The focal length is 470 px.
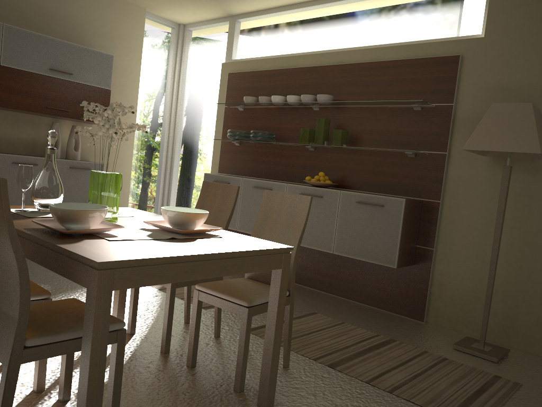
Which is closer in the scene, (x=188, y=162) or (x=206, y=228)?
(x=206, y=228)

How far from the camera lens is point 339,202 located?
4.17 meters

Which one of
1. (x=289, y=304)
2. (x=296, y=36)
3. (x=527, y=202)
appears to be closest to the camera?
(x=289, y=304)

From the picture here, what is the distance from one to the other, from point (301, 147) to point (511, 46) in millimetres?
2083

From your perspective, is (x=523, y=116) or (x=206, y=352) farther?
(x=523, y=116)

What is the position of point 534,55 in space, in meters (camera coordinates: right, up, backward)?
(1.98, 1.11, -3.53)

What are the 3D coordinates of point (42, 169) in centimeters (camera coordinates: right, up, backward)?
(-118, 17, -242)

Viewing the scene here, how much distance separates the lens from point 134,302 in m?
2.99

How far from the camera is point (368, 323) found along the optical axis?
3.82 metres

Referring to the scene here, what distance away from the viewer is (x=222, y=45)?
19.5 ft

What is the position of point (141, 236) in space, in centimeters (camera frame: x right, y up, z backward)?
(-56, -14, -203)

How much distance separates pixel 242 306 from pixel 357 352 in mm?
1134

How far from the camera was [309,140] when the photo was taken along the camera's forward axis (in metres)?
4.61

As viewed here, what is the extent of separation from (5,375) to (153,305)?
2104mm

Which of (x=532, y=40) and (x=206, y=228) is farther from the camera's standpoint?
(x=532, y=40)

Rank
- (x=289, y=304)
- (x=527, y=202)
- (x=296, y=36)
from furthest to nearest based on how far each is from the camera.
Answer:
(x=296, y=36) > (x=527, y=202) > (x=289, y=304)

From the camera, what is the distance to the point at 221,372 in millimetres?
2605

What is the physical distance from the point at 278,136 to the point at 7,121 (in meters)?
2.83

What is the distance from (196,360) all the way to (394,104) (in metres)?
2.71

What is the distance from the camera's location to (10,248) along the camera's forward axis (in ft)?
5.01

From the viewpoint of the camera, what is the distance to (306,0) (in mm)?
5029

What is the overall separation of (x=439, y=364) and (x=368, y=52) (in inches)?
112

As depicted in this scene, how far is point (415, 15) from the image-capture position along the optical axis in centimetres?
428
